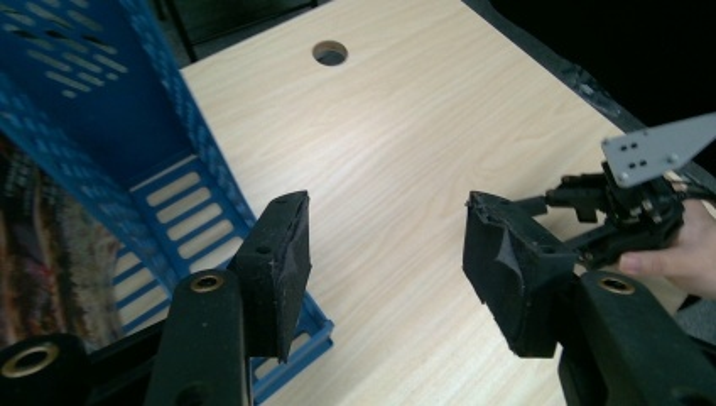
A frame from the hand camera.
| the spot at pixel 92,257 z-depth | 359 mm |
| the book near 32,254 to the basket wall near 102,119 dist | 129 mm |
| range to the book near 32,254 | 310 mm |
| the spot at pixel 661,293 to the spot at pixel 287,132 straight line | 469 mm |
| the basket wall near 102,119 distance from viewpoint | 315 mm |
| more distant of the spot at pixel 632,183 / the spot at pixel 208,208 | The spot at pixel 208,208 |
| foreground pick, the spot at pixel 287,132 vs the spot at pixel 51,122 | The spot at pixel 51,122 |
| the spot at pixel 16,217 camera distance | 303 mm |
